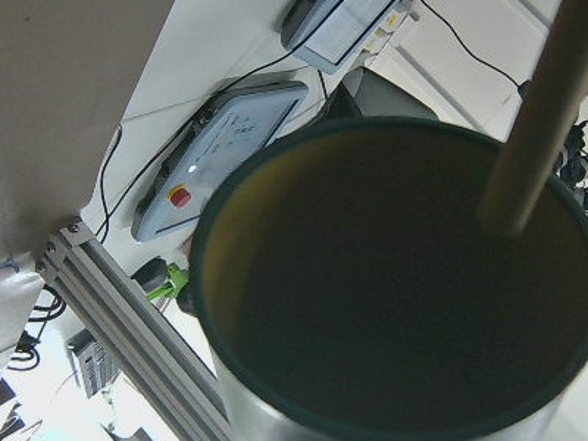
How far into the scene is the surface at [202, 27], counting from the camera?
(a) 1.47 metres
(b) 0.75 metres
(b) 0.75 metres
Give an estimate of the distance between the surface at [13, 22] and the surface at [202, 27].
(a) 0.38 metres
(b) 2.50 metres
(c) 1.33 metres
(d) 0.71 metres
(a) 0.38 metres
I'd like the distance from the camera to the surface at [465, 255].
(a) 0.10 metres
(b) 0.16 metres
(b) 0.16 metres
Which is farther out, the surface at [544, 340] or the surface at [213, 418]?
(a) the surface at [544, 340]
(b) the surface at [213, 418]
(b) the surface at [213, 418]
Which of the surface at [584, 65] and the surface at [13, 22] is at the greater distance from the camera?
(a) the surface at [13, 22]
(b) the surface at [584, 65]
(a) the surface at [13, 22]
How much distance separates the camera from the surface at [210, 330]?
(a) 0.19 metres
(b) 0.12 metres
(b) 0.12 metres
